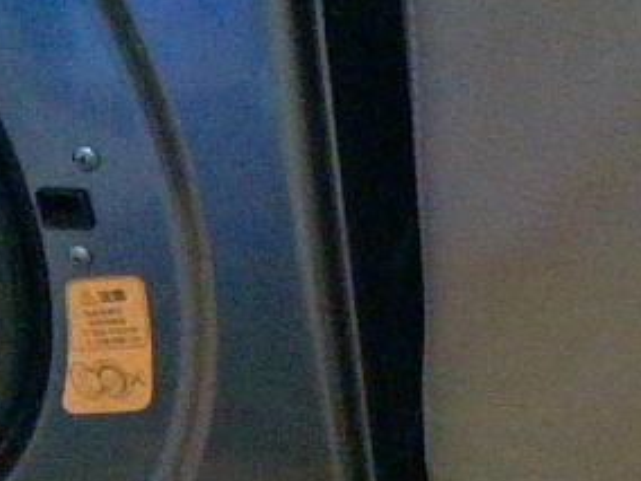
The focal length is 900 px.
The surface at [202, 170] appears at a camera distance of 307 mm.
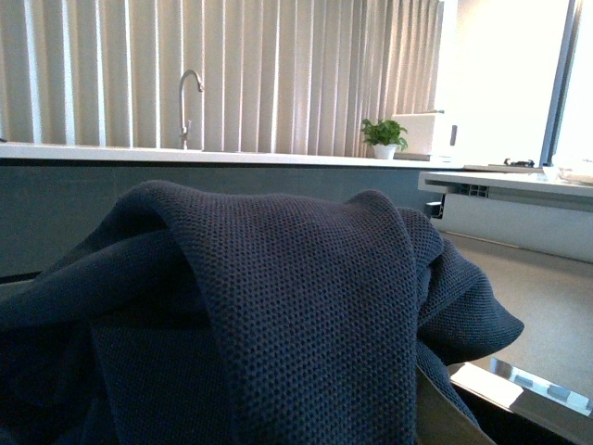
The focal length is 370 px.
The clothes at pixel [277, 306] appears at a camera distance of 64 mm.
